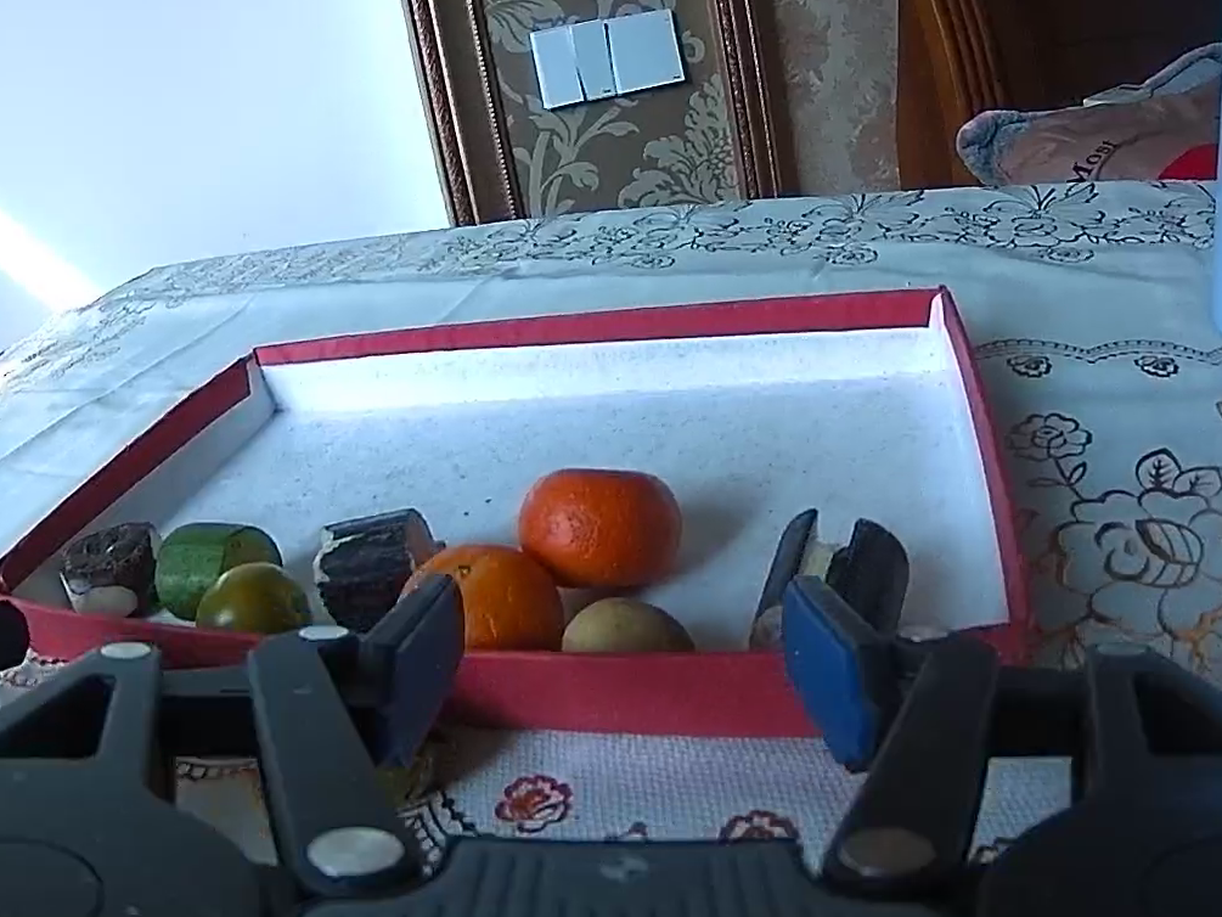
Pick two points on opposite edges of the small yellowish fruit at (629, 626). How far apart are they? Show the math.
Real size ≈ 2.7 cm
Edge pixels: (567, 626), (681, 626)
Size in the image = 681 - 567 = 114 px
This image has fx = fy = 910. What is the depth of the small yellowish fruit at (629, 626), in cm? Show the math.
Distance from the camera = focal length × real size / size in the image = 910 × 2.7 / 114 = 21.6 cm
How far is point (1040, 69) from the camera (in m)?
1.130
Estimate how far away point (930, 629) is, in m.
0.217
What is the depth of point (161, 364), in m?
0.545
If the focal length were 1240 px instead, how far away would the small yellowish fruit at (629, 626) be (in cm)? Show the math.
Distance from the camera = focal length × real size / size in the image = 1240 × 2.7 / 114 = 29.4 cm
